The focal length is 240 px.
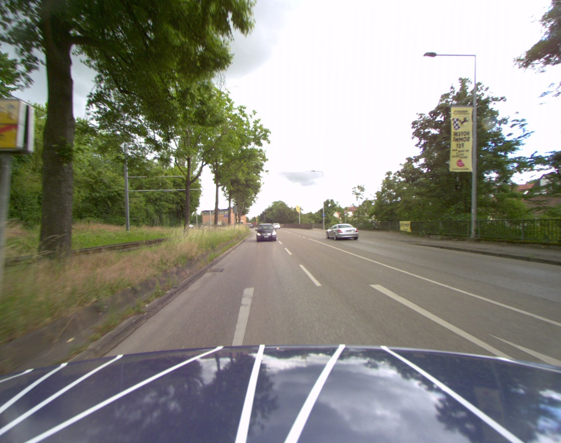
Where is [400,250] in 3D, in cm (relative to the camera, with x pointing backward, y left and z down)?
(-1280, -616, 153)

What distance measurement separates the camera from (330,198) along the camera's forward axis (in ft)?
200

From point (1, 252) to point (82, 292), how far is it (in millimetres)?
15477

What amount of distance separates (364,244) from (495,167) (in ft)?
27.5

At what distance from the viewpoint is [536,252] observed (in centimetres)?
1033

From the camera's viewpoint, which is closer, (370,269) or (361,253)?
(370,269)

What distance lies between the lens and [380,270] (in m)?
8.19

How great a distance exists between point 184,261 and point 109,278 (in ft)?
8.84

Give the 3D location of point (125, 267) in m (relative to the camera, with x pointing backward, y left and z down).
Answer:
(-5.73, 3.98, 1.17)

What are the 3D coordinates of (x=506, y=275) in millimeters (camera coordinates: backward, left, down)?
(-7081, -6243, 1517)

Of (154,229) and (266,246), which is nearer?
(266,246)

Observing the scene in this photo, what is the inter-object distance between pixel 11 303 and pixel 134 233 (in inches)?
1054

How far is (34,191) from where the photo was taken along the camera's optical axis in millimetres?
17077

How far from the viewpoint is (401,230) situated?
24.7 metres

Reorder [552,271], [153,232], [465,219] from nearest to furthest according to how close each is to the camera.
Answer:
[552,271] < [465,219] < [153,232]

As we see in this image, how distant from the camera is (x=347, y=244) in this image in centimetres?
1675

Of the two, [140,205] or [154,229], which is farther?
[154,229]

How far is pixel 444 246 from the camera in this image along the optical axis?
12708 mm

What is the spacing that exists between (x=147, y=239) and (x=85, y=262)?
2339 centimetres

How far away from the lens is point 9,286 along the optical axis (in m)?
2.84

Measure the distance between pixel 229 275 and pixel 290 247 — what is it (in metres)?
8.54

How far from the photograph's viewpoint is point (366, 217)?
3709 cm

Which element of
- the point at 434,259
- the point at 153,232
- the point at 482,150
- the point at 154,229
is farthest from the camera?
the point at 154,229
